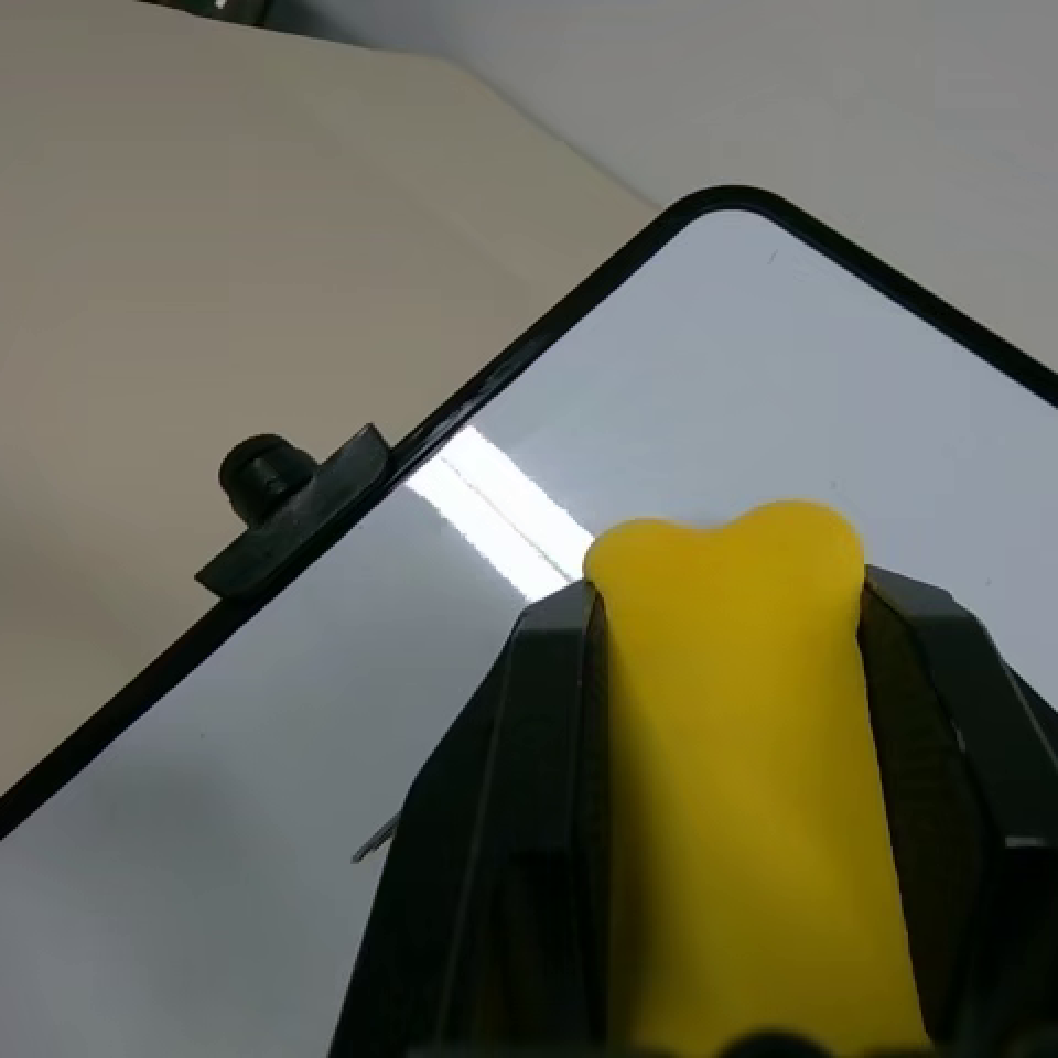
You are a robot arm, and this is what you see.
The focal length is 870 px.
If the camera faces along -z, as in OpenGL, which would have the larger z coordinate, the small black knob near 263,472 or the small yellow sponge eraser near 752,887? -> the small yellow sponge eraser
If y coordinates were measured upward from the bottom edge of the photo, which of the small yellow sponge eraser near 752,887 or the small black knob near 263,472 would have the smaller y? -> the small yellow sponge eraser
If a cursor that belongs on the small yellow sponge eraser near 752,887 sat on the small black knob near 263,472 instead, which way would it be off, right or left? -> left
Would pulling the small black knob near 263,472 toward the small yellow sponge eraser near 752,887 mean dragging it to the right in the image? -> yes
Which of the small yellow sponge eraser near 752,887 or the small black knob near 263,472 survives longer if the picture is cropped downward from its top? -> the small yellow sponge eraser
